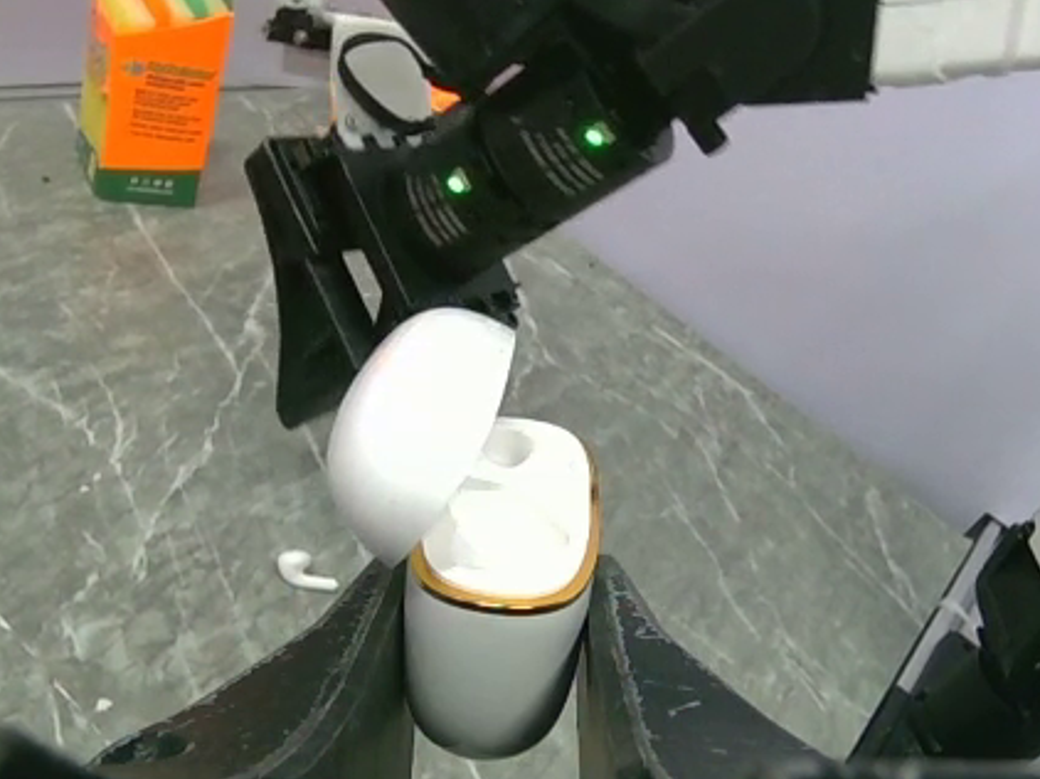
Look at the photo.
| max dimension of the white gold-rimmed charging case near (447, 486) | 5.3 cm |
| width of the white gold-rimmed charging case near (447, 486) | 2.9 cm |
| measured depth of the lid near (420, 407) | 11.2 cm |
